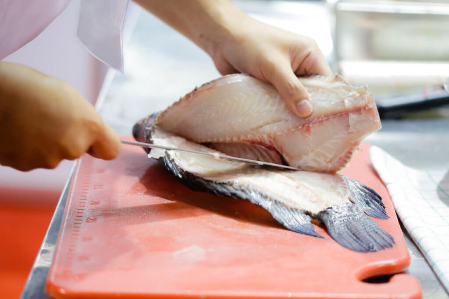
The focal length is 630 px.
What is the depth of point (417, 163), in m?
0.906
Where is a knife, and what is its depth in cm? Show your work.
Location: (208, 155)
Endpoints: (119, 140), (300, 170)
Span in the image = √((300 − 119)² + (170 − 140)²) = 183 px
Physical span ≈ 21.0 cm
Depth = focal length × physical span / span in the image = 630 × 21.0 / 183 = 72.3 cm
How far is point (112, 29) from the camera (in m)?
0.874
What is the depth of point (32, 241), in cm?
76.4
